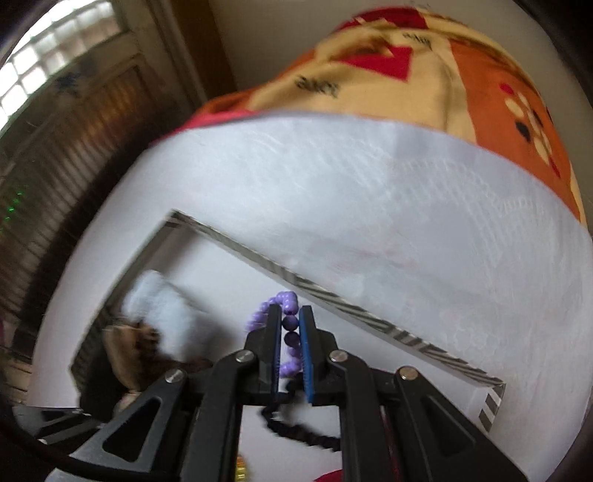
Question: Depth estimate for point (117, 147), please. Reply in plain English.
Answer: The depth of point (117, 147) is 363 millimetres.

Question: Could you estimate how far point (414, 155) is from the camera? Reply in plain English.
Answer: From the lens, point (414, 155) is about 159 millimetres away.

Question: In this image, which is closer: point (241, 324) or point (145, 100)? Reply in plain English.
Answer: Of point (241, 324) and point (145, 100), nearest the camera position is point (241, 324).

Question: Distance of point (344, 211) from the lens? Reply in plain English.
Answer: From the look of it, point (344, 211) is 176 millimetres from the camera.

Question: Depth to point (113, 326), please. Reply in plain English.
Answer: Relative to the camera, point (113, 326) sits at a depth of 134 millimetres.

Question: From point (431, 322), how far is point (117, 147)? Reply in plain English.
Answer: The 3D distance between point (431, 322) and point (117, 147) comes to 611 millimetres.

